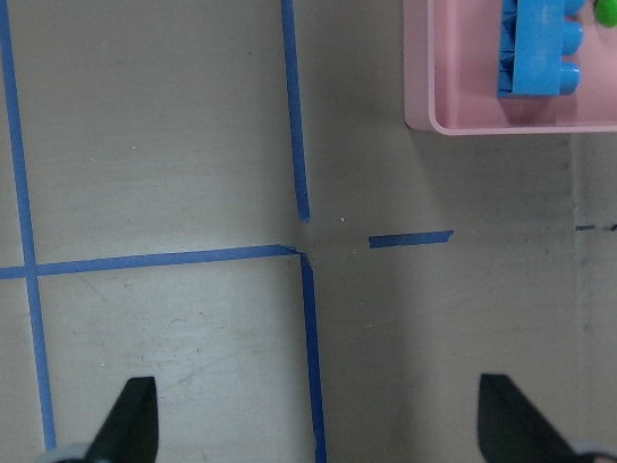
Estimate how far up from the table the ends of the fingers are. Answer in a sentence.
I'd estimate 30.2 cm.

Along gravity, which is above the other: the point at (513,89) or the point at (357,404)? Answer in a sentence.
It's the point at (513,89).

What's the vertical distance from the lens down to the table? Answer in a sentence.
The camera is at 45.8 cm.

